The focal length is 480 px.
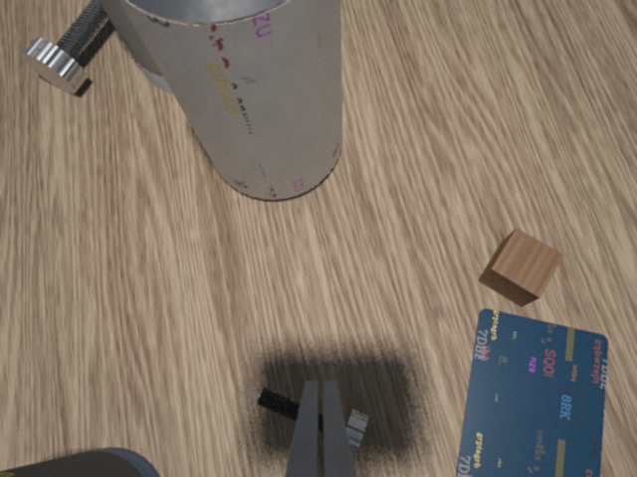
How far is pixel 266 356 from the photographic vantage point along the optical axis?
0.21 m

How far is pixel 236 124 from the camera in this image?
0.16 m

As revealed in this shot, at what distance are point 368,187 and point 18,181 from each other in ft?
0.58

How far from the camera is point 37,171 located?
24.3cm

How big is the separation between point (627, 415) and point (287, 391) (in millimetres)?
139

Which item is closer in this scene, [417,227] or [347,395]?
[347,395]

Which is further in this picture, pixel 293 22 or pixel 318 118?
pixel 318 118

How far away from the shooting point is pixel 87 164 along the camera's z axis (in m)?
0.24

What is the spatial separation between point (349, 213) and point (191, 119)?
8.5 centimetres

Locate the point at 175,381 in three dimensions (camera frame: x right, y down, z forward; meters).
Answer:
(-0.062, 0.062, 0.207)

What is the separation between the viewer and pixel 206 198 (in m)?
0.23

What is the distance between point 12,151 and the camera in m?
0.25

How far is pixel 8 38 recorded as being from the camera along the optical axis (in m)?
0.27

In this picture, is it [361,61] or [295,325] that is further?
[361,61]

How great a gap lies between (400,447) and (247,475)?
0.06 meters

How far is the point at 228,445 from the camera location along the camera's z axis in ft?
0.65

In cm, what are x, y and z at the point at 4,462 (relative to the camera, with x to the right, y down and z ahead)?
(-13.2, 9.4, 20.0)
